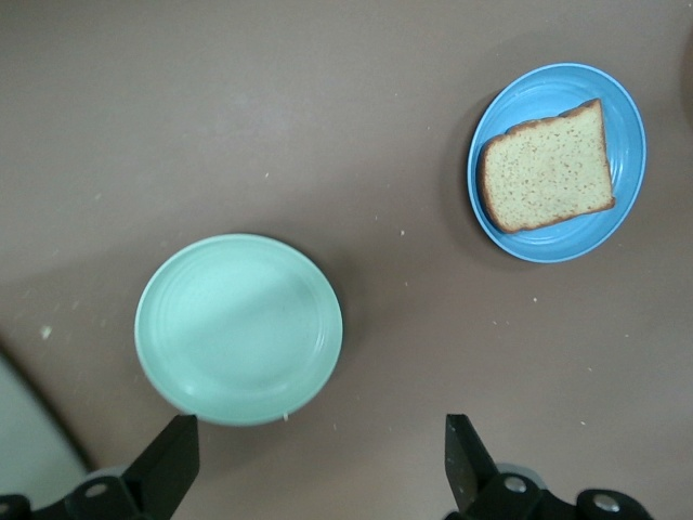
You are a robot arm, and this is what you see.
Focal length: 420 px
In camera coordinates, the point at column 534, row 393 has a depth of 510 millimetres.
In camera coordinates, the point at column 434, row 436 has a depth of 501 millimetres.
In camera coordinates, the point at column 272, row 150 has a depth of 399 millimetres.
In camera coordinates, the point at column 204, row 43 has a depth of 370 millimetres.
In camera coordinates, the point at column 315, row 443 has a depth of 478 millimetres.
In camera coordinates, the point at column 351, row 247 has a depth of 433 millimetres.
